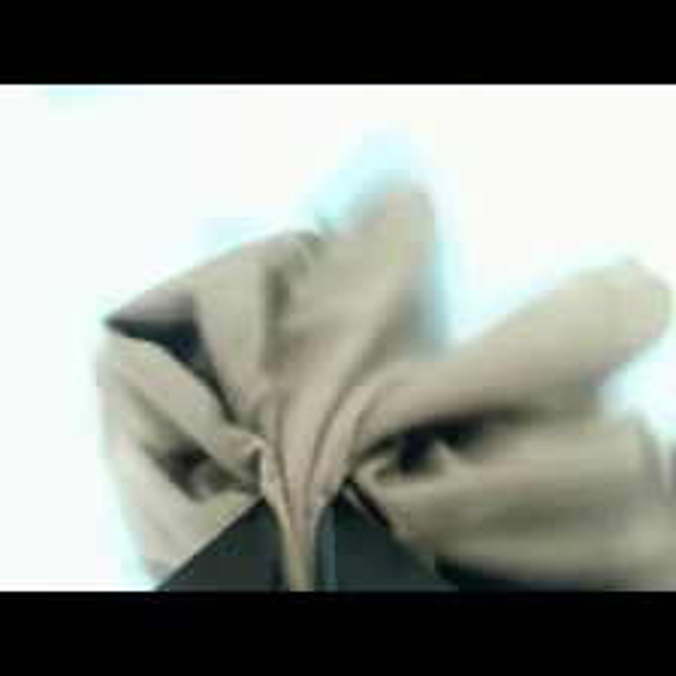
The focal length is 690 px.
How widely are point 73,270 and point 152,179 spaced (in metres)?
0.067

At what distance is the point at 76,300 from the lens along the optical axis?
0.387 meters

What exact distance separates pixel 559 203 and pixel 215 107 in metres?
0.187

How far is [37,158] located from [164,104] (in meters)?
0.084

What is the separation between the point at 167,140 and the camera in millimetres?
382

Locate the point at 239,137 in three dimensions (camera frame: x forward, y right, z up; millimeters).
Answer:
(369, -29, 127)

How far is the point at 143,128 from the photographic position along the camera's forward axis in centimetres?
38.8

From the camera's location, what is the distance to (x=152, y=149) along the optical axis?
0.384 metres

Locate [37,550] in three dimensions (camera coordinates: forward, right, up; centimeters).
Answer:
(38.1, -14.1, -9.7)

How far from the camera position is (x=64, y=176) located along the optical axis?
1.310ft

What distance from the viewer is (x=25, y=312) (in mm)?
395

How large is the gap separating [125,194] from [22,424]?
14.1 centimetres

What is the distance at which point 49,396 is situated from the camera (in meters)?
0.387

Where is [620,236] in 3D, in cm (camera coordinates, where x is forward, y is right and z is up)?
(30.6, 14.4, 6.1)

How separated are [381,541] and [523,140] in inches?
9.49

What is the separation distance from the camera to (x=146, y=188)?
38.2 centimetres

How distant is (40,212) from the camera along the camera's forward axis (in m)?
0.400

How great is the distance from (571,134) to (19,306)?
11.95 inches
